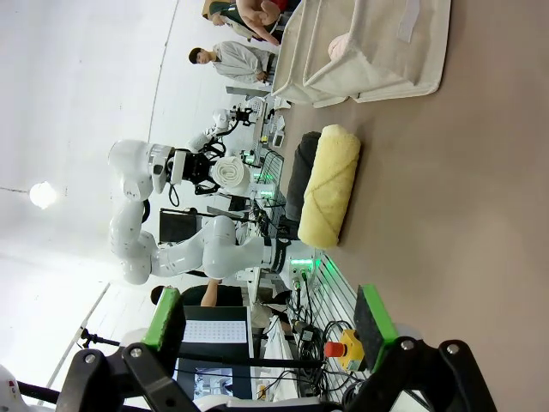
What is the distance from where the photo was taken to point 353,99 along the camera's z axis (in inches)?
24.28

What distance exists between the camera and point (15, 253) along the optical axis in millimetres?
3366

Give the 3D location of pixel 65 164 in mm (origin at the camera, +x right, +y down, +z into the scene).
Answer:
(-3142, -716, 3861)

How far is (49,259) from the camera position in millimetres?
3568

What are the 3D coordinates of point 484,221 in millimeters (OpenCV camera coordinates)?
(200, 9, 249)

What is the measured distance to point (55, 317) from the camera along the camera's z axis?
270.5cm

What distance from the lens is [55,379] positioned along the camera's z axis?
203.3cm

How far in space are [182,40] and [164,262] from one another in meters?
3.92

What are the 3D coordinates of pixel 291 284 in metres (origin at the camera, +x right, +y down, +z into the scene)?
(0.060, 0.271, 1.140)

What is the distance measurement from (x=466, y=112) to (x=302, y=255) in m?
0.86

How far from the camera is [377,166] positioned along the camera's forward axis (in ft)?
1.59

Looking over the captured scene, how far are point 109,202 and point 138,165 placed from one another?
13.291 ft

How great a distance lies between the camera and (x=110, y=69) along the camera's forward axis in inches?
143.85

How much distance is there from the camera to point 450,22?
300 mm

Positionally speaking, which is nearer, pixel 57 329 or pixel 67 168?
pixel 57 329

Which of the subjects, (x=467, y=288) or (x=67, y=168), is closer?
(x=467, y=288)

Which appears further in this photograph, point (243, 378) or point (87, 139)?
point (87, 139)

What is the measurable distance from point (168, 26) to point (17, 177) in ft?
10.85

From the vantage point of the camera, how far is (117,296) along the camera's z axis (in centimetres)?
342.8

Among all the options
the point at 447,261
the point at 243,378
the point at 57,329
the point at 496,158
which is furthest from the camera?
the point at 57,329

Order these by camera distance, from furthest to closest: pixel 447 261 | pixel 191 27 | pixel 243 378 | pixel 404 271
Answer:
pixel 191 27 > pixel 243 378 > pixel 404 271 > pixel 447 261

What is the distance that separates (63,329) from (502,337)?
11.935 ft

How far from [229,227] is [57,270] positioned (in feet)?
12.21
